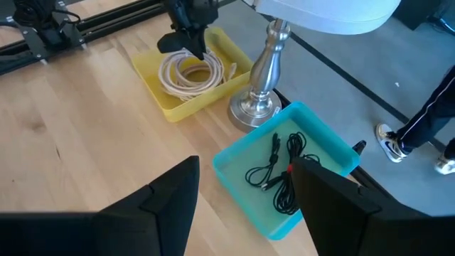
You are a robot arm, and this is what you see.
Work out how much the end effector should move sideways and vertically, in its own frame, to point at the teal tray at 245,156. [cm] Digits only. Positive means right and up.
[3.1, -18.7]
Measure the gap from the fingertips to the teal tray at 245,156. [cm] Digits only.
41.3
